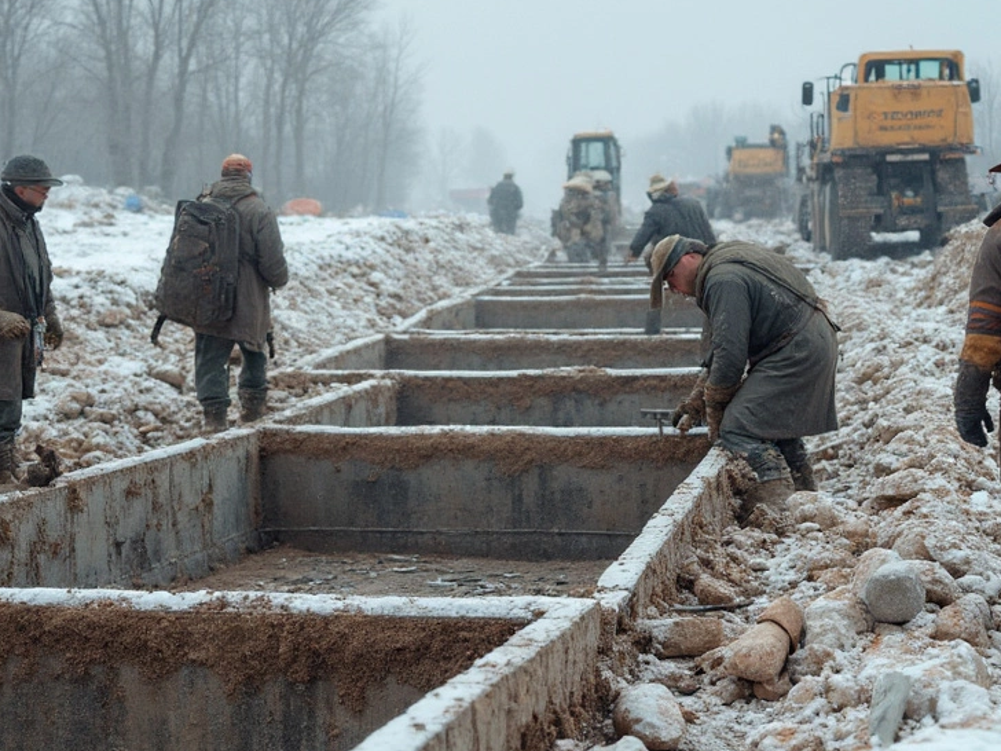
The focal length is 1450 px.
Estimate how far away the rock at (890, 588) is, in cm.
441.8
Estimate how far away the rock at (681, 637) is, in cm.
450.4
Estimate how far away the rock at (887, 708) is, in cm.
345.9
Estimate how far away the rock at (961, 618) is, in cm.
427.0
